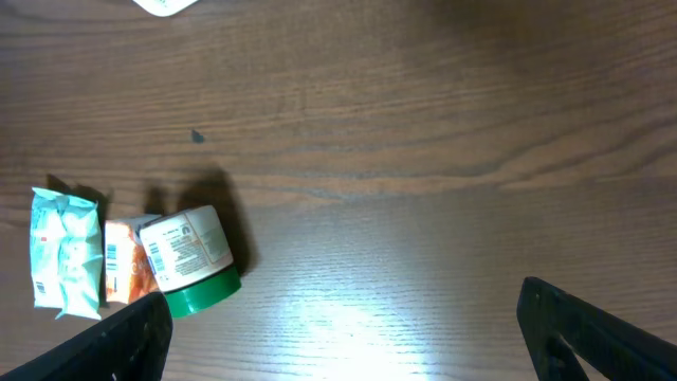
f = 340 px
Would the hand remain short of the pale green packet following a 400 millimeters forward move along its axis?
nope

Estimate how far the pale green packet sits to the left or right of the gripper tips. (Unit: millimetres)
274 millimeters left, approximately.

